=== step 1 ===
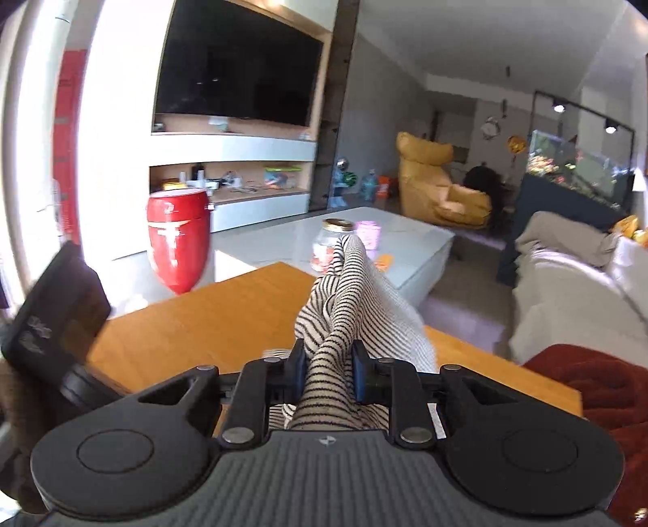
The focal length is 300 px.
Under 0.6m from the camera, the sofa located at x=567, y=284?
no
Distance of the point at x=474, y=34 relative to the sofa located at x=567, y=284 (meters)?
3.63m
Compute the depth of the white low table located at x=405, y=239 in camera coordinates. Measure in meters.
1.29m
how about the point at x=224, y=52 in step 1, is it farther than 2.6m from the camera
no
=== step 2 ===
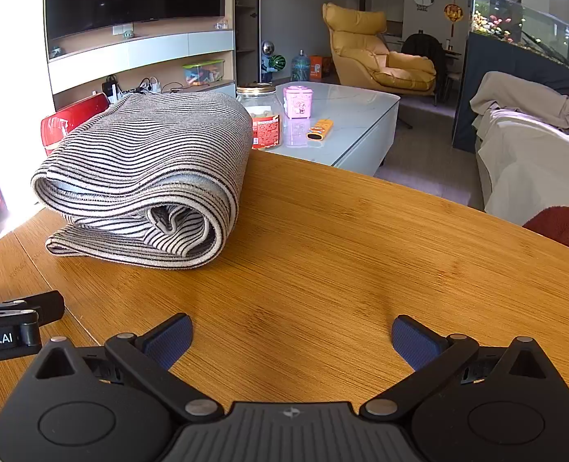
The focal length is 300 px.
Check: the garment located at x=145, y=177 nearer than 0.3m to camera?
yes
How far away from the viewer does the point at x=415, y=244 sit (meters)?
0.21m
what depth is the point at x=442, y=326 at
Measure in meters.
0.15m
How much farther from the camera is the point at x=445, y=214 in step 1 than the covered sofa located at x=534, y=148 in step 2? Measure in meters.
1.38m
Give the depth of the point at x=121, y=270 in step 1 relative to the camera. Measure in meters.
1.49m
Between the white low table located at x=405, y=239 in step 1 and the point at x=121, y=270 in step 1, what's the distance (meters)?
1.58m
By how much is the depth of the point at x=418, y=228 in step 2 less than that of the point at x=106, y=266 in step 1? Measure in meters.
1.28m
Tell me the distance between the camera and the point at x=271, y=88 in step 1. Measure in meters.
2.20m
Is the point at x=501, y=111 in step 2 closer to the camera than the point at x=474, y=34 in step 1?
yes
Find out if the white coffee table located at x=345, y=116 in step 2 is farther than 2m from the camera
no
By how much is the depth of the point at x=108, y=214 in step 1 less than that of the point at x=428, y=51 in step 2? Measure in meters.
1.18m
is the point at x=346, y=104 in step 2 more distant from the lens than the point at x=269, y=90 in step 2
yes
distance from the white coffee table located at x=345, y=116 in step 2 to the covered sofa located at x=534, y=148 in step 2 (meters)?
0.67m
